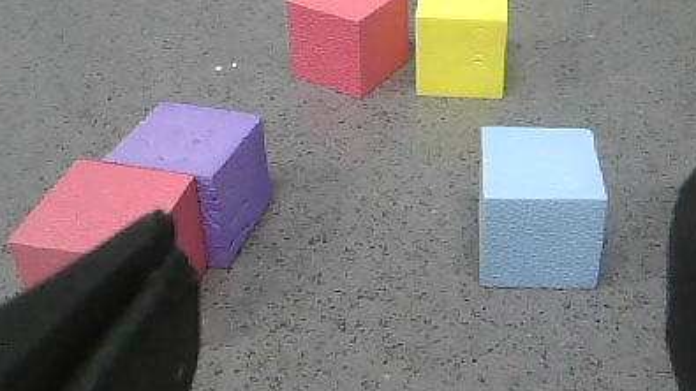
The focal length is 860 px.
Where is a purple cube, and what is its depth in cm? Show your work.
Location: (207, 143)
Edges: (154, 109), (260, 217)
Span in the image = √((260 − 154)² + (217 − 109)²) = 151 px
Actual span ≈ 8.1 cm
Depth = focal length × actual span / span in the image = 860 × 8.1 / 151 = 46.1 cm
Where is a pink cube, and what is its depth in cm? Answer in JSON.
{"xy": [348, 20], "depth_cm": 56.0}
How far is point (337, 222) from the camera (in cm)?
48.1
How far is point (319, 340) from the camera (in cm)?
40.9
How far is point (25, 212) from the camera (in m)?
0.48
